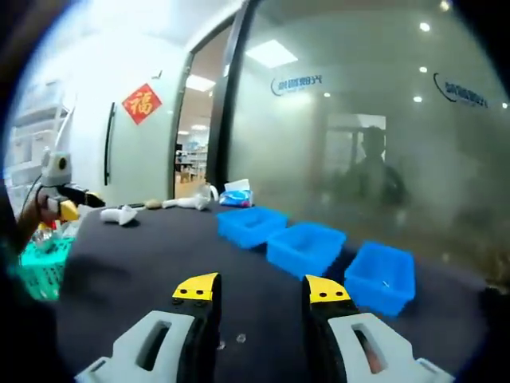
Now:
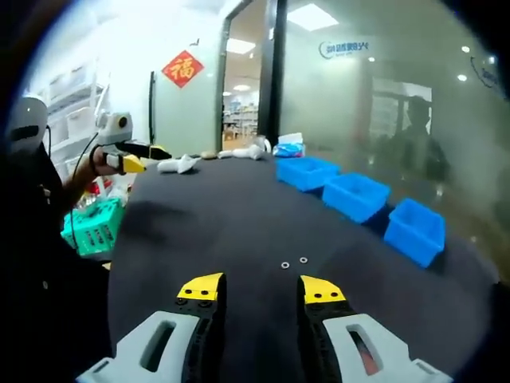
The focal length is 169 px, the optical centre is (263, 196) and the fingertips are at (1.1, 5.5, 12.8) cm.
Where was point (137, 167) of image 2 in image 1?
[72, 215]
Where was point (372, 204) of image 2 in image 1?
[324, 259]
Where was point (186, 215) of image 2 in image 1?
[122, 275]
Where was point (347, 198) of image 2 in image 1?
[293, 257]
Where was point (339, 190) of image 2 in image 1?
[285, 249]
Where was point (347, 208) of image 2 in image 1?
[294, 268]
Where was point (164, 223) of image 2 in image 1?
[101, 282]
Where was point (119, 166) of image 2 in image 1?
[58, 212]
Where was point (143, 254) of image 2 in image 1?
[85, 312]
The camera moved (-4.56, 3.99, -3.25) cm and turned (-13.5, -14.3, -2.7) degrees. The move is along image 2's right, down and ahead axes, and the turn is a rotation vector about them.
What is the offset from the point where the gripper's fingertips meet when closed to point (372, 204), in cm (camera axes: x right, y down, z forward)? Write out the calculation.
In image 1: (324, 259)
Lens distortion: too large to triangulate
Depth ≈ 26.8 cm
Right of the camera ≈ 20.4 cm
Down from the camera ≈ 1.5 cm
Offset = (right, down, depth) - fingertips = (20.4, 1.5, 26.8) - (1.1, 5.5, 12.8) = (19.3, -4.0, 14.0) cm
Between the fingers? no
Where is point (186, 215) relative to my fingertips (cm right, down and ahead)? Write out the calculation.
In image 1: (122, 275)
Lens distortion: too large to triangulate
Depth ≈ 28.4 cm
Right of the camera ≈ -14.1 cm
Down from the camera ≈ 3.5 cm
Offset = (right, down, depth) - fingertips = (-14.1, 3.5, 28.4) - (1.1, 5.5, 12.8) = (-15.2, -2.0, 15.6) cm
Between the fingers? no
